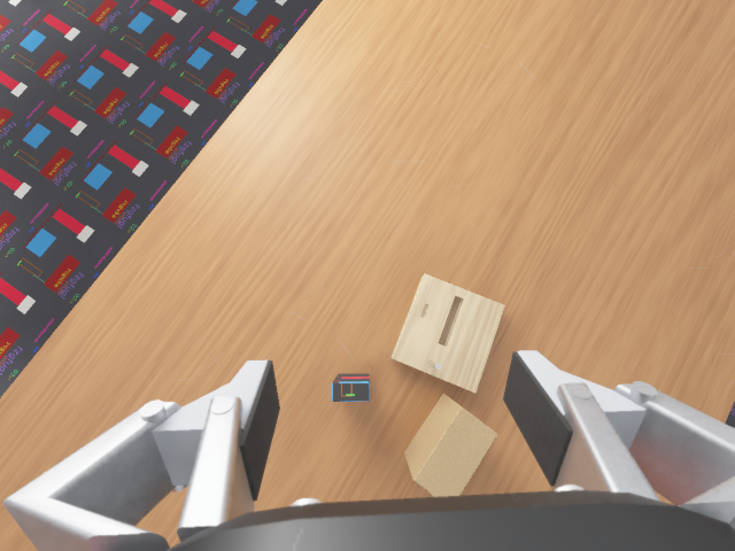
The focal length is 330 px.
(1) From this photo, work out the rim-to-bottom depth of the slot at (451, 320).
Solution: About 1.0cm
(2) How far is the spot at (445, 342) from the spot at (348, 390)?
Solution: About 11.9cm
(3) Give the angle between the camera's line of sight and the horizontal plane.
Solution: About 80°
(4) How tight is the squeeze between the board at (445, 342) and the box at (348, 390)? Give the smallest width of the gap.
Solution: About 2.7cm
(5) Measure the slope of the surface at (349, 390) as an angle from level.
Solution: About 0°
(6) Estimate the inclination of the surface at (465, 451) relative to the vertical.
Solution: About 90°
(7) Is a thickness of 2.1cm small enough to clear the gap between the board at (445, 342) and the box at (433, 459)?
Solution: Nope
